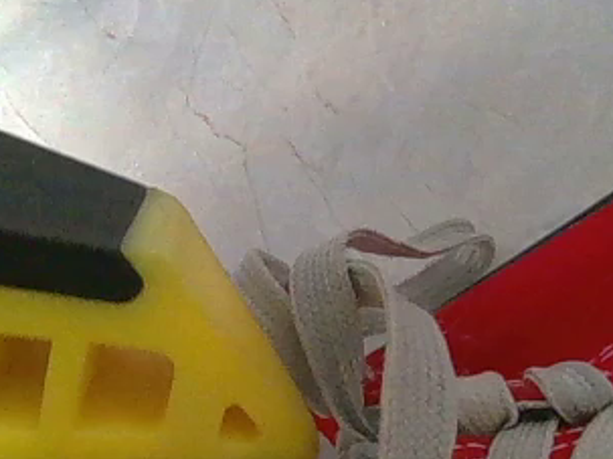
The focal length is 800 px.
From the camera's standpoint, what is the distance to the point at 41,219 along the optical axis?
0.080 m

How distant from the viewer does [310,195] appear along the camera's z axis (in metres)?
0.224

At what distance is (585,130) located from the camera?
180 millimetres

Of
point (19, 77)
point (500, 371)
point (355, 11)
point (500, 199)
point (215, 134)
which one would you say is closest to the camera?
point (500, 371)

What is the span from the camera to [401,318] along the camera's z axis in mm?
100

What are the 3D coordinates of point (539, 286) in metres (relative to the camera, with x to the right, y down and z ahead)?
(0.042, 0.010, 0.143)

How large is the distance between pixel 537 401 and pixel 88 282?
6.6 cm

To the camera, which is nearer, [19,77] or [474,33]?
[474,33]

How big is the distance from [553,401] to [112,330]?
0.063 metres

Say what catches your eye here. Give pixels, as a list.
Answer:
- laces (377,393)

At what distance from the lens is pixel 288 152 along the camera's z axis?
0.766 ft

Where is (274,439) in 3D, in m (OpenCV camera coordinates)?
(-0.004, 0.025, 0.094)

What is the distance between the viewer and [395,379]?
9.5 cm

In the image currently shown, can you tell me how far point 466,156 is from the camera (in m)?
0.197

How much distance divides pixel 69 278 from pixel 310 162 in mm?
154

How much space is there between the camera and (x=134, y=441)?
0.282ft

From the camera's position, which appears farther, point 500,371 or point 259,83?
point 259,83
